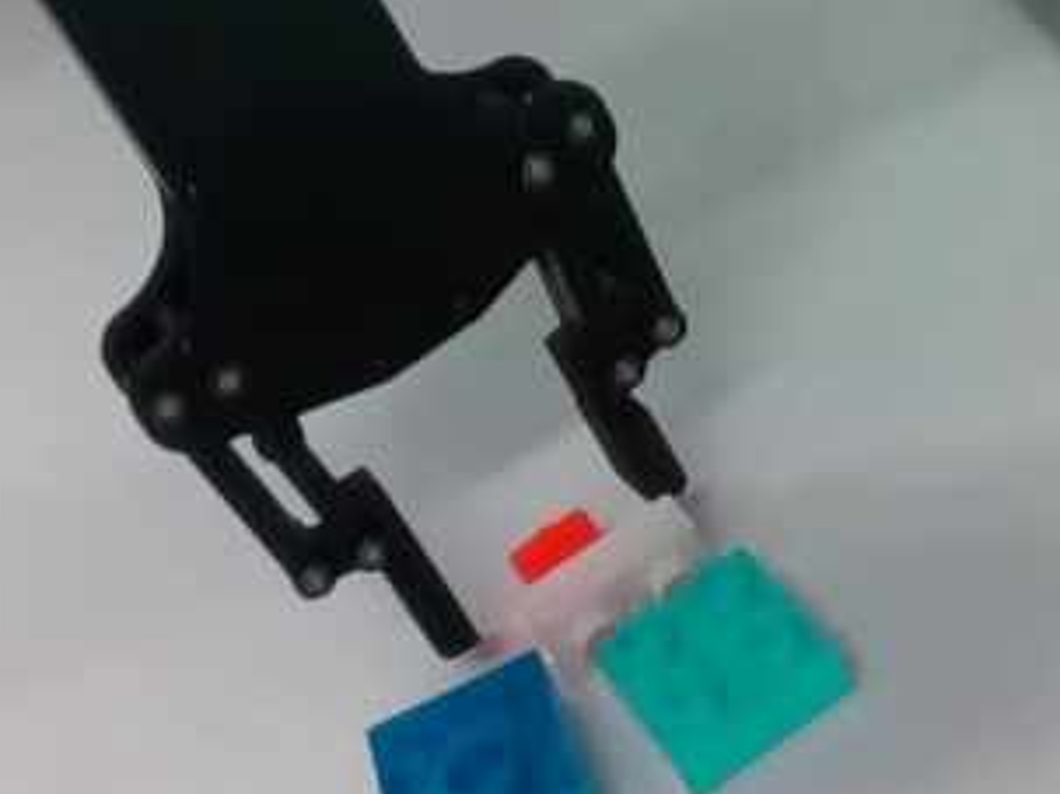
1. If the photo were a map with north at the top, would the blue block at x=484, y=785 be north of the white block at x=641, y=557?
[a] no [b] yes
[a]
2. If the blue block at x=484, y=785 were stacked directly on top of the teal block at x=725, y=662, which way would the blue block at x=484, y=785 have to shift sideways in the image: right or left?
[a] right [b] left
[a]
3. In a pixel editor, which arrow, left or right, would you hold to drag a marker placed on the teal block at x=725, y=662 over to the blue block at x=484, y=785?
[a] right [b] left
[b]
